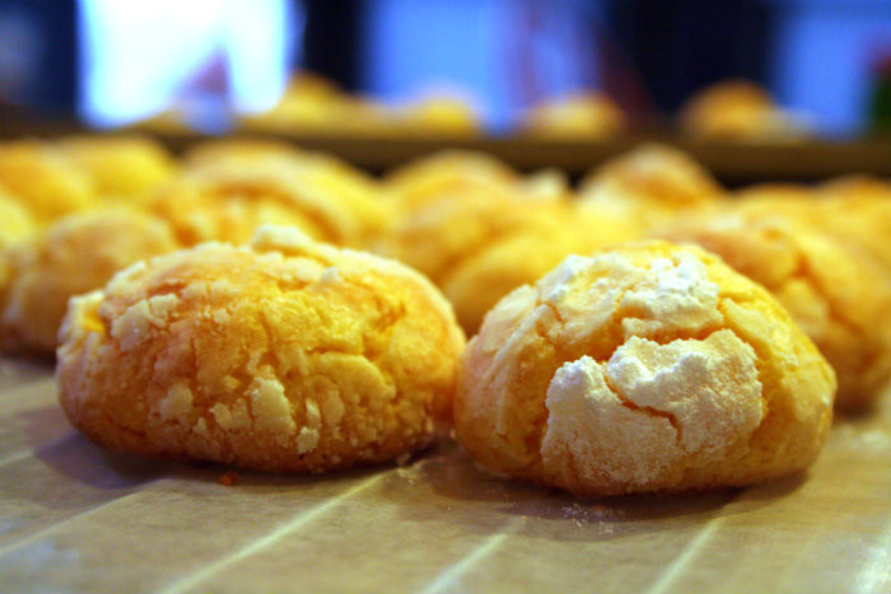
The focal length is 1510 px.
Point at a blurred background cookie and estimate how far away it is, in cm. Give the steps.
Position in the image: (651, 185)
Opposite edges: (579, 186), (718, 183)
Span in the image = √((718 - 579)² + (186 - 183)²) = 139 px
Actual span ≈ 4.2 cm
Depth = focal length × actual span / span in the image = 1510 × 4.2 / 139 = 45.6 cm
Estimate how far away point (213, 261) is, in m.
0.251
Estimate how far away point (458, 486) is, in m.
0.239
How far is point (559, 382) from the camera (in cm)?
23.0
